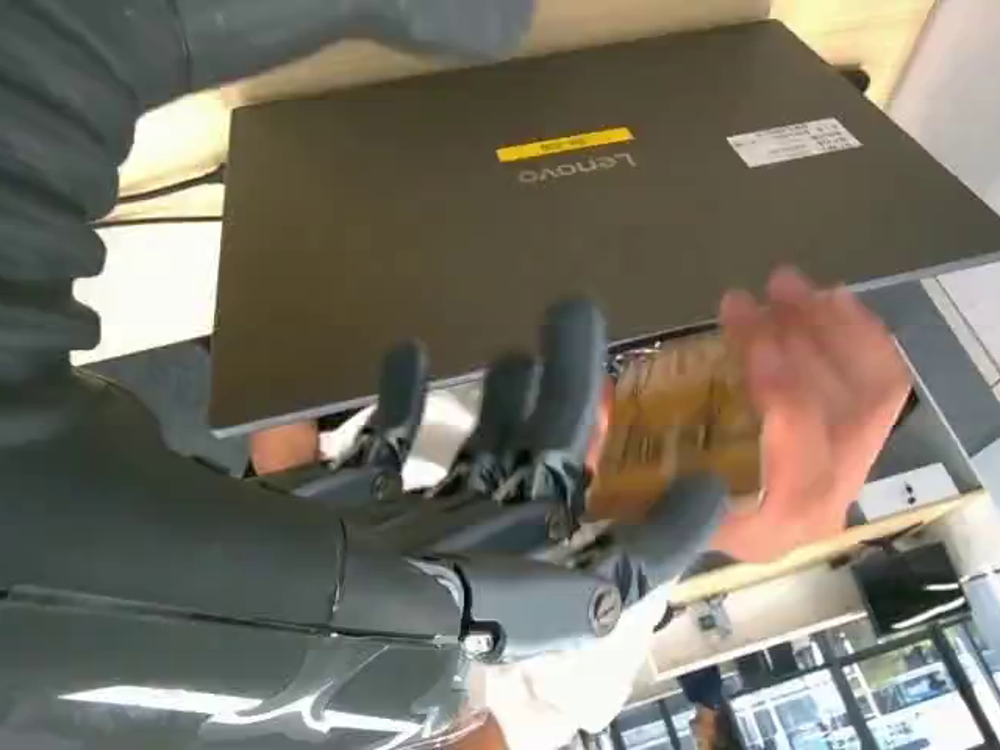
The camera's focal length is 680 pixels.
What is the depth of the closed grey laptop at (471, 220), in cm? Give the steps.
Real size ≈ 36.5 cm
Endpoints: (218, 273), (904, 131)
Apparent size = √((904 − 218)² + (273 − 131)²) = 701 px
Depth = focal length × real size / apparent size = 680 × 36.5 / 701 = 35.4 cm
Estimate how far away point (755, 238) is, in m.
0.320
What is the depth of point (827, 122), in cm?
37.7
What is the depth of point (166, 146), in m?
0.412
